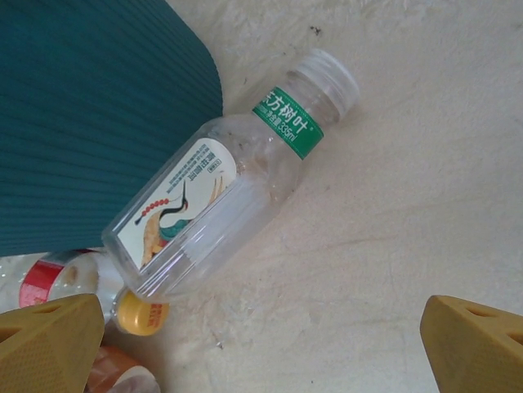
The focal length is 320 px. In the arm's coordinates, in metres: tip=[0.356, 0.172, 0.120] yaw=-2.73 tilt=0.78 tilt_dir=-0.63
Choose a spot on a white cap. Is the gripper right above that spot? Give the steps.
White cap: pixel (319, 65)
Spot straight below the gripper: (344, 283)
Error right in the picture ~ 0.001 m
Error up in the picture ~ 0.114 m
Picture right, in the arm's axes = (cos(yaw), sin(yaw)) = (cos(-2.73), sin(-2.73)) = (-0.916, -0.400)
Picture up, in the arm's axes = (-sin(yaw), cos(yaw)) = (0.400, -0.916)
Move = error right * picture right + error up * picture up = 0.001 * (-0.916, -0.400) + 0.114 * (0.400, -0.916) = (0.045, -0.105) m
New position = tip + move = (0.356, 0.172) + (0.045, -0.105) = (0.401, 0.067) m
Length of the move = sqrt(0.045**2 + (-0.105)**2) = 0.114 m
Lined up (within 0.02 m)? 0.114 >= 0.02, so no
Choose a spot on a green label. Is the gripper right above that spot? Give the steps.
Green label: pixel (282, 114)
Spot straight below the gripper: (344, 283)
Error right in the picture ~ -0.018 m
Error up in the picture ~ 0.089 m
Picture right, in the arm's axes = (cos(yaw), sin(yaw)) = (cos(-2.73), sin(-2.73)) = (-0.916, -0.400)
Picture up, in the arm's axes = (-sin(yaw), cos(yaw)) = (0.400, -0.916)
Move = error right * picture right + error up * picture up = -0.018 * (-0.916, -0.400) + 0.089 * (0.400, -0.916) = (0.052, -0.074) m
New position = tip + move = (0.356, 0.172) + (0.052, -0.074) = (0.408, 0.098) m
Length of the move = sqrt(0.052**2 + (-0.074)**2) = 0.090 m
Lined up (within 0.02 m)? 0.090 >= 0.02, so no
